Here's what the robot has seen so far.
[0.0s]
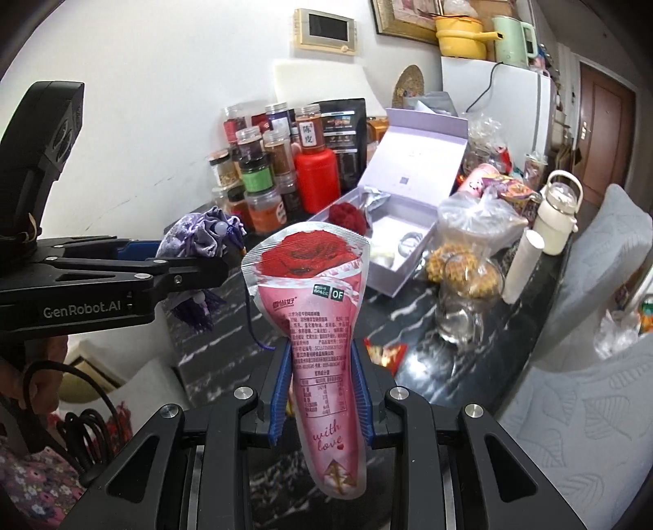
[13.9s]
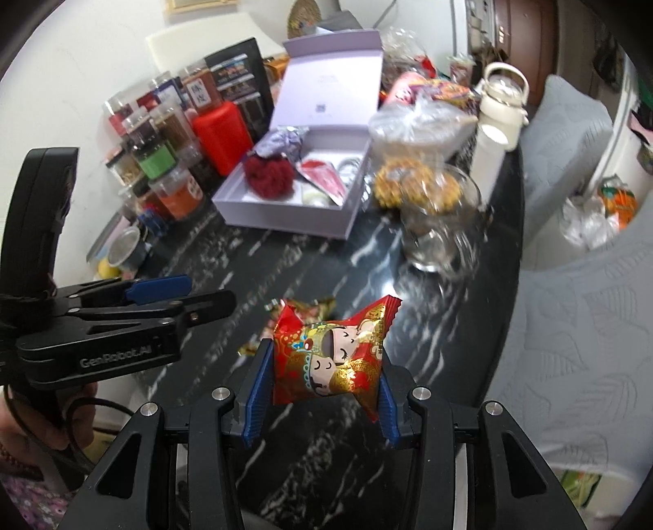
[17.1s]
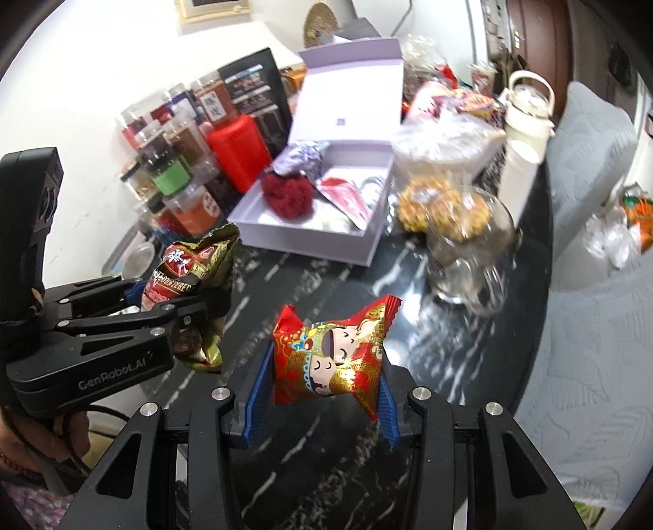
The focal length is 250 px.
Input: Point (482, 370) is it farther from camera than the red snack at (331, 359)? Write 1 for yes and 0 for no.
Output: 1
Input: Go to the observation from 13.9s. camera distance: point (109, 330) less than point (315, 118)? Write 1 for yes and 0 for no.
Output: 1
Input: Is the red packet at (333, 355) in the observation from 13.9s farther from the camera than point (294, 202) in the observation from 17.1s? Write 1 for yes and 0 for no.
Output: 0
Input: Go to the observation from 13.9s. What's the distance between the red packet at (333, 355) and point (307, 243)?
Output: about 27.8 cm
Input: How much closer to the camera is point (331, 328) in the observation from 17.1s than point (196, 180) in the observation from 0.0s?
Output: 48.9 cm
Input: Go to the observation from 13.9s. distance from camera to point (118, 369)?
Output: about 7.2 cm
